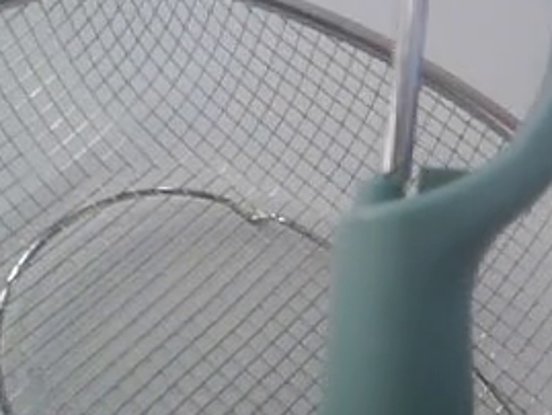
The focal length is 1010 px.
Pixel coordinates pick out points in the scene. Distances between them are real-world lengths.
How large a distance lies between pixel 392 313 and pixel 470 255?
0.011 metres

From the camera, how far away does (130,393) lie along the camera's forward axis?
32.9 cm

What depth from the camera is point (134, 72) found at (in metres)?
0.356

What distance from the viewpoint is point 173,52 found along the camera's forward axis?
1.154 ft

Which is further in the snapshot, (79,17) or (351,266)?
(79,17)

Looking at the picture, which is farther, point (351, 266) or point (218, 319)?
point (218, 319)

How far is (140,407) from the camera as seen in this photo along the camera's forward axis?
12.87 inches

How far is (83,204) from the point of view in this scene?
1.180 feet

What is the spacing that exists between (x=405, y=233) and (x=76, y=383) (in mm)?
244

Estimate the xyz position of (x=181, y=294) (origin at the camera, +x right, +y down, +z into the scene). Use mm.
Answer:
(-31, 29, 346)

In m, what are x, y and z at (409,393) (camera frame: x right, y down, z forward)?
(0.013, 0.019, 0.100)

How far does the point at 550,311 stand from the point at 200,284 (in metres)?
0.118

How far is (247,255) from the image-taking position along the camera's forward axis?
35.2 cm

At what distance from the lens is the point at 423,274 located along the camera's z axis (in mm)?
105

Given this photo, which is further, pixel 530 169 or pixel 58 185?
pixel 58 185

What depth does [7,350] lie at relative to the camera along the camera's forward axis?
0.337 meters

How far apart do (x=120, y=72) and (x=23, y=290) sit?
80mm

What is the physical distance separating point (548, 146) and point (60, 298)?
25.8cm

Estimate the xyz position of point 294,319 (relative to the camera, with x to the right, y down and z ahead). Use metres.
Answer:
(0.006, 0.038, 0.340)

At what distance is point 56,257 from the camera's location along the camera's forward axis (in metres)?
0.352

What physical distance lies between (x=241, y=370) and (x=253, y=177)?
70 mm
